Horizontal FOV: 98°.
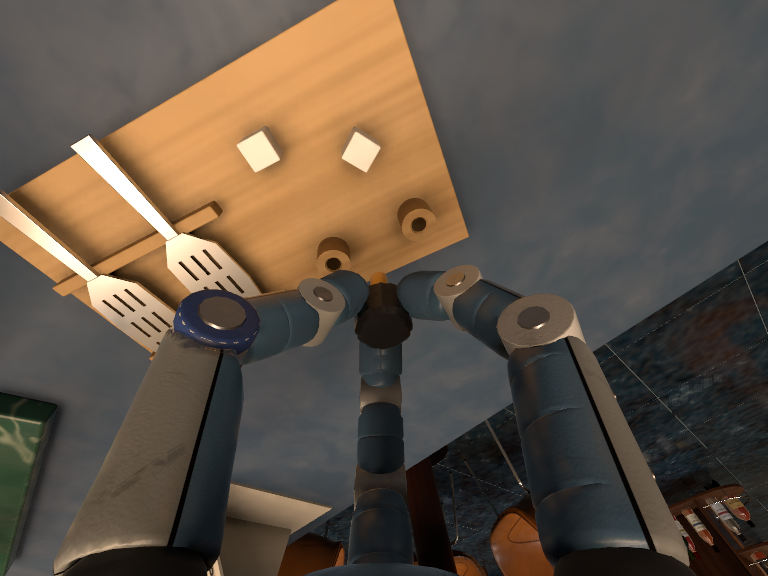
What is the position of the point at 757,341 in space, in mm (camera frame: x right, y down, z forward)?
(1956, 280, 1742)

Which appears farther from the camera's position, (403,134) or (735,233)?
(735,233)

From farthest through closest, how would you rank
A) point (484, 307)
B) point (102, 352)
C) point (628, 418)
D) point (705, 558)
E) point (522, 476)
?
point (705, 558), point (522, 476), point (628, 418), point (102, 352), point (484, 307)

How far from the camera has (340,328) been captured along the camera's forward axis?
0.282 metres

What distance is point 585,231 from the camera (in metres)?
0.256

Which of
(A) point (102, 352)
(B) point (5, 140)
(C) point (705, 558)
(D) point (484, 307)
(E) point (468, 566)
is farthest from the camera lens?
(C) point (705, 558)

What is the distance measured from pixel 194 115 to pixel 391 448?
187mm

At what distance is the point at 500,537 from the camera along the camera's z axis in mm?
1670

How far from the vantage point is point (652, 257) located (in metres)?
0.280

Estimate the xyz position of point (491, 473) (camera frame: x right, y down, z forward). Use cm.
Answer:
(73.0, 125.9, 225.9)

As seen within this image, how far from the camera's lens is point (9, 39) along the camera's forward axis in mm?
153

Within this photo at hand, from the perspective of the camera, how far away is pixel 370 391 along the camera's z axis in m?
0.131

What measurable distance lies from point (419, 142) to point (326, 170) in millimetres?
57

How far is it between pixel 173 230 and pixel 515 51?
0.711 ft

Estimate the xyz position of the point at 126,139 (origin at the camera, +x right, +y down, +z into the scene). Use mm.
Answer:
(-136, -78, 176)

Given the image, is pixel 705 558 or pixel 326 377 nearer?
pixel 326 377

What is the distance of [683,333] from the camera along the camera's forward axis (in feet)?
5.325

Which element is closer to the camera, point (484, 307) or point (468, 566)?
point (484, 307)

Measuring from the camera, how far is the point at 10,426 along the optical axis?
0.273 metres

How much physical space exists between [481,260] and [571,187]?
0.078m

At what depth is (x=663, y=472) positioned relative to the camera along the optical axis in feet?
8.661

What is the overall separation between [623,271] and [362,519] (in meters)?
0.293

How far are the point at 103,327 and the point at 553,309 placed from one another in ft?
1.008
